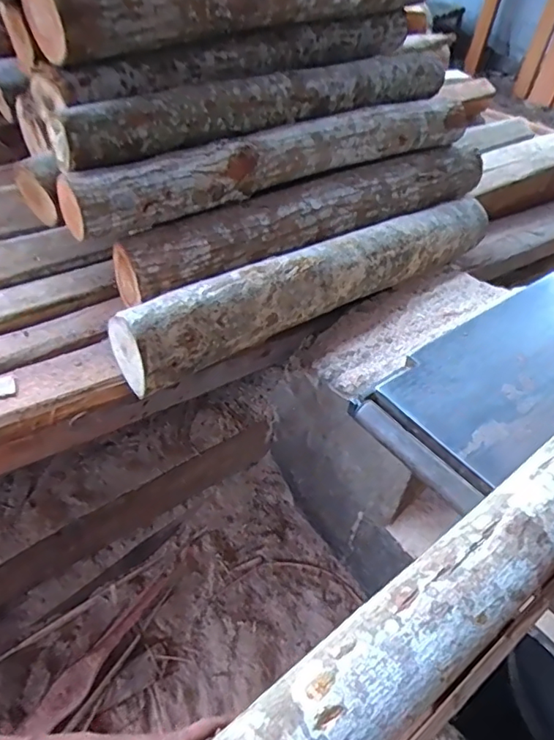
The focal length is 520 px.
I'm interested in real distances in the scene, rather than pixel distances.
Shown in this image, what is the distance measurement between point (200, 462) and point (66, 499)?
341mm

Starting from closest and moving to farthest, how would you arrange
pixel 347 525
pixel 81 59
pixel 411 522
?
pixel 81 59, pixel 411 522, pixel 347 525

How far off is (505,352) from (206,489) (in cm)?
86.5

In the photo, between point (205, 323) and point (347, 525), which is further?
point (347, 525)

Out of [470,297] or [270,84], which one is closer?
[270,84]

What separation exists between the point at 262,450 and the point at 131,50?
3.385 feet

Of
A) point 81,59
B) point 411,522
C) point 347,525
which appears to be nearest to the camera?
point 81,59

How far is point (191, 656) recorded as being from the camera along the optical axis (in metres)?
1.31

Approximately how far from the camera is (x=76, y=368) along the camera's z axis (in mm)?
1079

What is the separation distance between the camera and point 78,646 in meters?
1.32

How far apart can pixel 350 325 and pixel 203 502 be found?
647 mm

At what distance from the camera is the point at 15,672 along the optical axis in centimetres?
125.6

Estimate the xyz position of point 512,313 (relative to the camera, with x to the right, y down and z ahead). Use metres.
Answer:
(0.517, -0.125, 1.164)

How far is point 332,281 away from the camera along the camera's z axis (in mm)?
1187

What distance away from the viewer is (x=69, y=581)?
1.35 metres

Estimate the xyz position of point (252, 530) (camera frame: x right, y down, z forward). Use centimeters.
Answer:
(-7.3, 46.4, 152.1)

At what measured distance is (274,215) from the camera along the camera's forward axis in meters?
1.22

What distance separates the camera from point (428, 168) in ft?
4.77

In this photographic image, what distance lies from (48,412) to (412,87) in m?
1.26

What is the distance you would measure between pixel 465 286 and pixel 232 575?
3.292 ft

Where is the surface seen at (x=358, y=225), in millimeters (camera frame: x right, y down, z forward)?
(212, -376, 1367)

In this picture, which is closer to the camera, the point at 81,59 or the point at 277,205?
the point at 81,59

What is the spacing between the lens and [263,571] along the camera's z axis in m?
1.46
